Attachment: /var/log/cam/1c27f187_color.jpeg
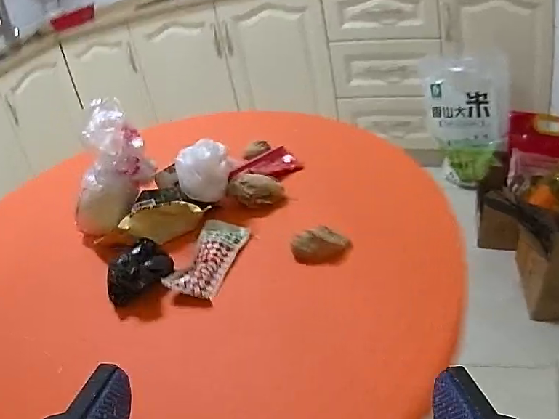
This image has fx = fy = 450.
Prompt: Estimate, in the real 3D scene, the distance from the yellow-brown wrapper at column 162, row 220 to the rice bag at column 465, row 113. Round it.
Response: ~138 cm

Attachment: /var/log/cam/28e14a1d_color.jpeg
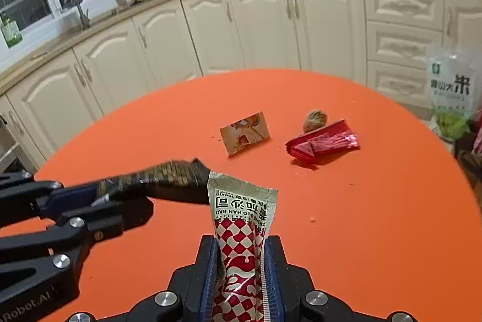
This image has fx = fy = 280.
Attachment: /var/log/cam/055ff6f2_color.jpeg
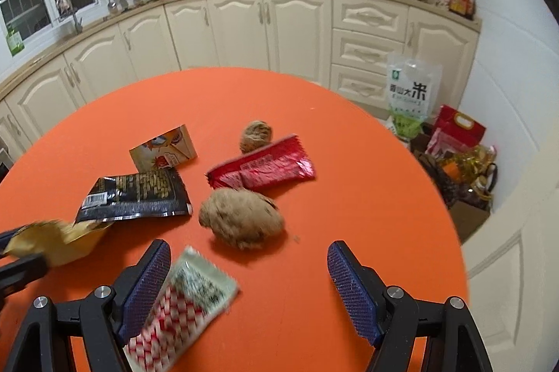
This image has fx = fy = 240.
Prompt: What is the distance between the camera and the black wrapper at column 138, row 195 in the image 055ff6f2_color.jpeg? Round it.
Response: ~15 cm

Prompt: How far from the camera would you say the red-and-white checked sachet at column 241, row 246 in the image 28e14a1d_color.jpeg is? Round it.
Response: ~12 cm

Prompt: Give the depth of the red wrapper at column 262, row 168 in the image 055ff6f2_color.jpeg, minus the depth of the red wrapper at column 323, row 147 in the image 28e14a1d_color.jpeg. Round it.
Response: -10 cm

